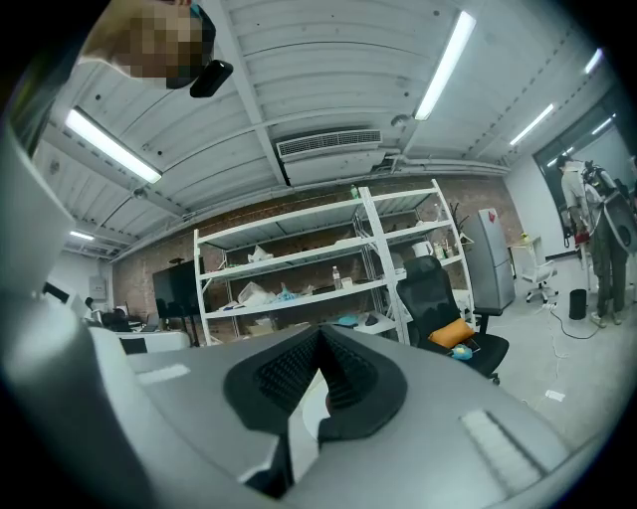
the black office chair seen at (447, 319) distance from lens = 87.7 centimetres.
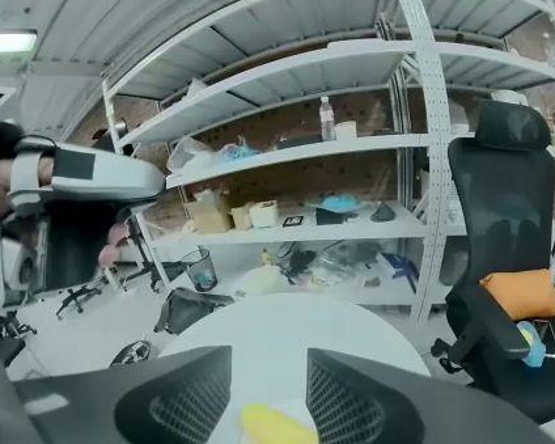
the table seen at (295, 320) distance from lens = 39.0 centimetres.
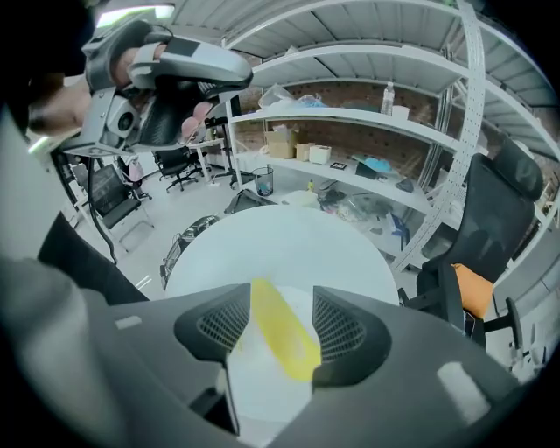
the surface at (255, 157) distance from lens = 126.2 centimetres.
